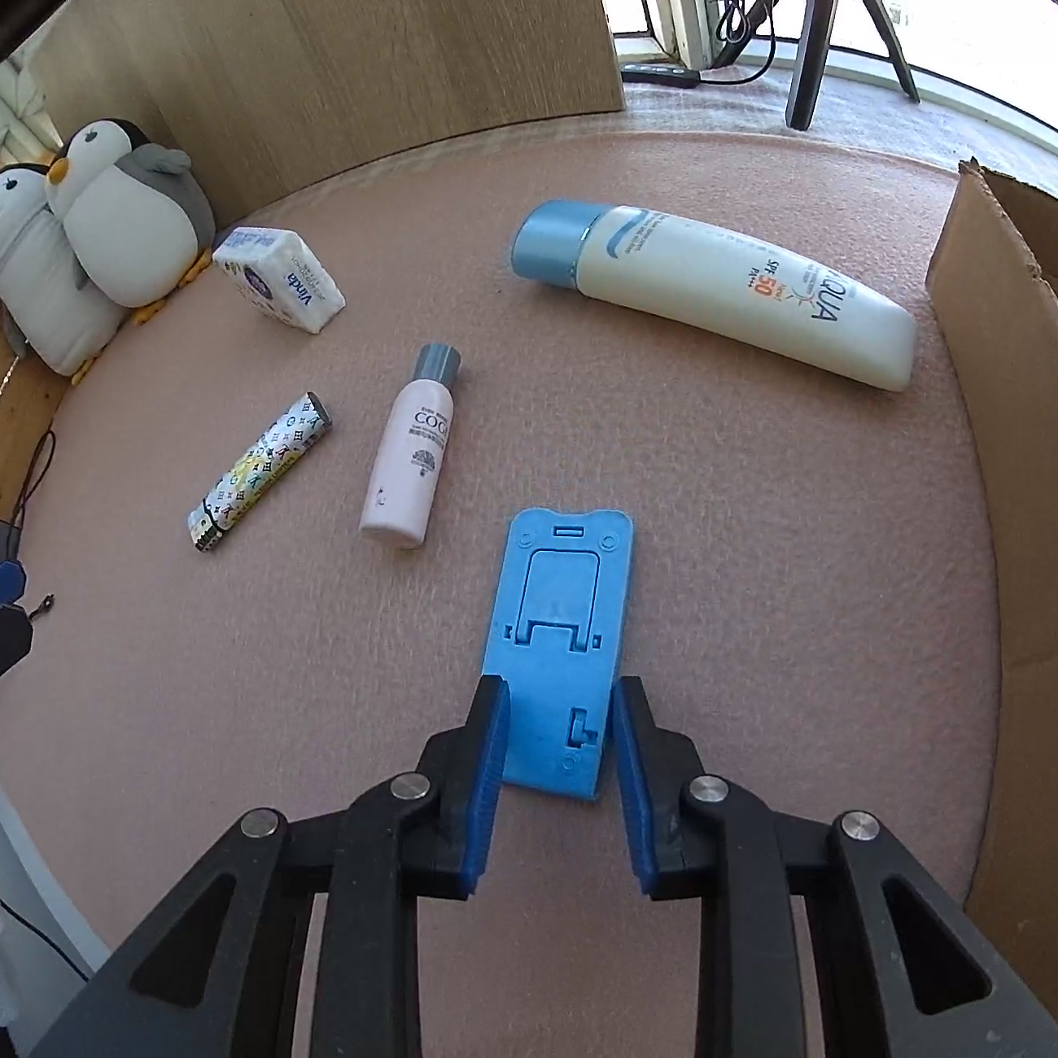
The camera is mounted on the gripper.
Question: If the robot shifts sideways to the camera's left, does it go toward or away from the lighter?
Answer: Toward.

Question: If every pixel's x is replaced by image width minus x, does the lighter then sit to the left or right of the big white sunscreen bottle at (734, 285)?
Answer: Right.

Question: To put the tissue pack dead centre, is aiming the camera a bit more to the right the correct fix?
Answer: No.

